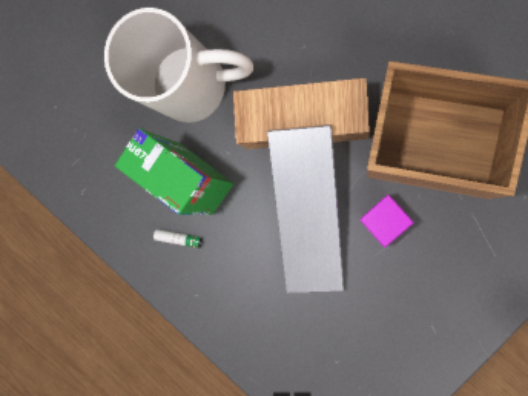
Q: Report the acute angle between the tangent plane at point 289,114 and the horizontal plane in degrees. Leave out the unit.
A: 0
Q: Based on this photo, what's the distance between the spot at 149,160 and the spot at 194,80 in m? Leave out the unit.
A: 0.071
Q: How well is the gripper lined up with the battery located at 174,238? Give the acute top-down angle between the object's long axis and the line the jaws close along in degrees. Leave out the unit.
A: 10
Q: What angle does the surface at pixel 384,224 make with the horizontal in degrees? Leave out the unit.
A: 0
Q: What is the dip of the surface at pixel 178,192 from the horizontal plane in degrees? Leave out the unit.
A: 0
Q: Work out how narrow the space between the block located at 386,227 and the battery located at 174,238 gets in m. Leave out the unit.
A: 0.146
